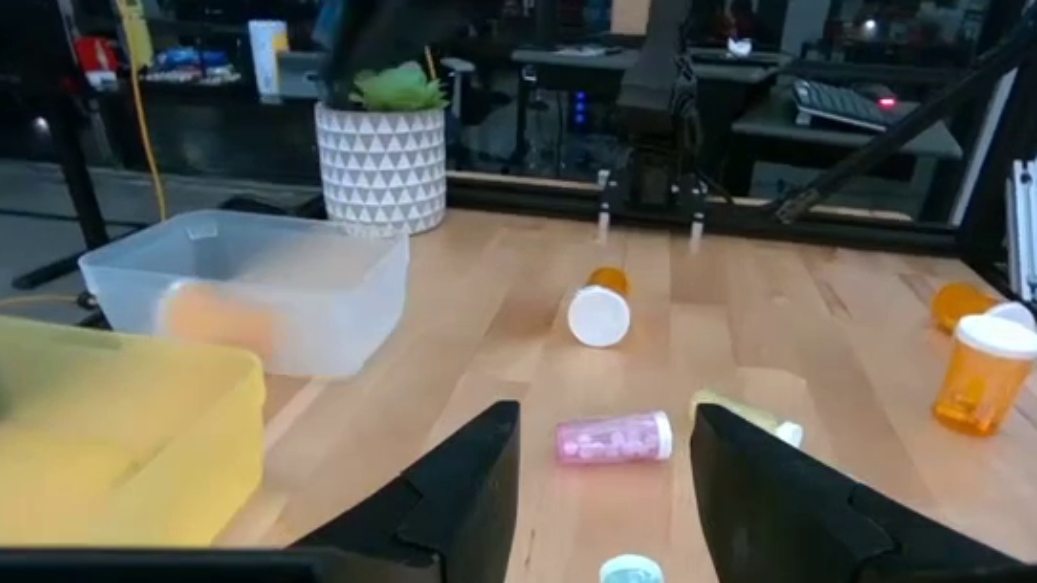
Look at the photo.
Is the white cap at (599, 314) too wide to fit between the fingers when they open to 6cm? Return a boolean.
=> False
So if the purple bottle at (626, 438) were to go to where the white cap at (599, 314) is, what's that move in the camera's left/right, up/down and forward/back? Measure in centimetres. Count left and up and forward as positive.
=> 0.6, 7.1, 11.1
